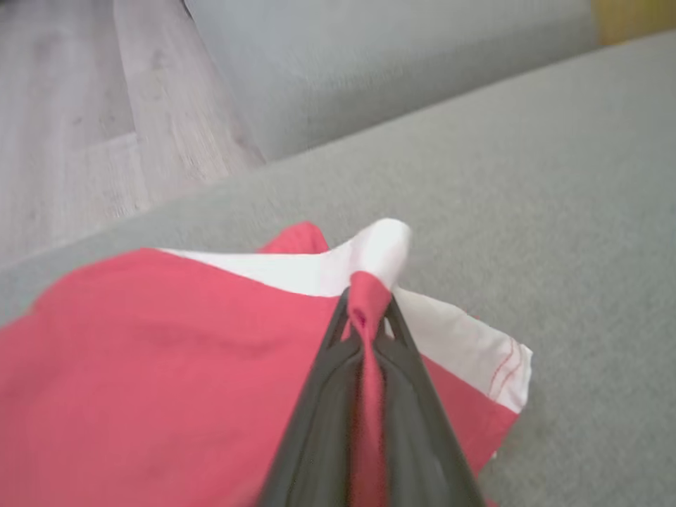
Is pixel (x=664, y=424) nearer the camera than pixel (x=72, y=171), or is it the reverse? pixel (x=664, y=424)
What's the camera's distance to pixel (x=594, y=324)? around 17.3 centimetres
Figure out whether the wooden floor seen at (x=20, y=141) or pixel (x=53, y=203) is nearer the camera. pixel (x=53, y=203)
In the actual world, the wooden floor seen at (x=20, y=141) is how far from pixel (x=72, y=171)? around 25.6 centimetres
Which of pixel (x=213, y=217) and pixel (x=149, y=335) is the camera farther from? pixel (x=213, y=217)
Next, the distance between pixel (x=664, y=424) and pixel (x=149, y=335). around 25.1 centimetres
